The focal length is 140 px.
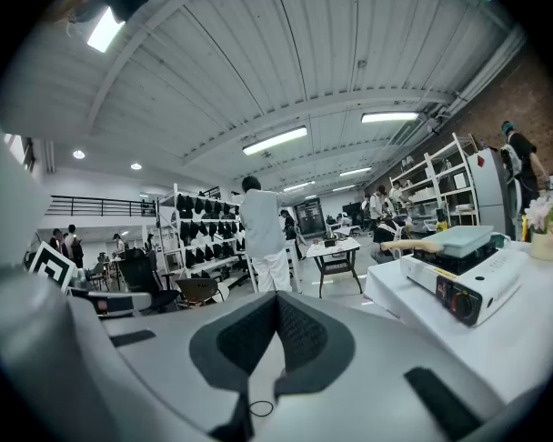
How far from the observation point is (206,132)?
2170 millimetres

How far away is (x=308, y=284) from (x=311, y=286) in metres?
0.114

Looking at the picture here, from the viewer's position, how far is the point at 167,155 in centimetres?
237.4

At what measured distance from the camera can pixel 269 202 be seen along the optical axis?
1.363 m

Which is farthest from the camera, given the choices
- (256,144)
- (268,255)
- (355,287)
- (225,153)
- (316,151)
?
(316,151)

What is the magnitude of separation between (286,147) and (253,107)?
1541 mm

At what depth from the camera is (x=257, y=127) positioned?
2176mm

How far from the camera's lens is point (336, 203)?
531.5cm

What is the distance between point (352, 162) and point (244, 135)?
4.243 metres

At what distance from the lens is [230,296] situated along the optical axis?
2.314m

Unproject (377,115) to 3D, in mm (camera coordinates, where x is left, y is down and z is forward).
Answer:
(-1759, -1874, 1763)

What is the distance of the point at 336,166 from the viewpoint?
15.867ft

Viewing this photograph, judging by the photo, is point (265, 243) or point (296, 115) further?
point (296, 115)

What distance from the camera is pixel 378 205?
303.7 cm

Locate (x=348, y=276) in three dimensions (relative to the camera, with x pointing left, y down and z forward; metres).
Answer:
(-1.291, 0.976, 2.177)

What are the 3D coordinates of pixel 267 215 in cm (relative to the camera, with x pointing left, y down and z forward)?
(8.5, -4.9, 135.4)

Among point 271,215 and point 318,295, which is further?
point 318,295

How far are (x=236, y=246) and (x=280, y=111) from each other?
2975 mm

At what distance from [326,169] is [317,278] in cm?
409.0

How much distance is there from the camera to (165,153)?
2.281m

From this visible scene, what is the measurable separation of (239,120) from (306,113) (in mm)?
1158

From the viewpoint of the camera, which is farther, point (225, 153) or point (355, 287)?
point (225, 153)

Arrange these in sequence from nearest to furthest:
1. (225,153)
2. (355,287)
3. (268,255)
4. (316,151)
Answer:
(268,255)
(355,287)
(225,153)
(316,151)
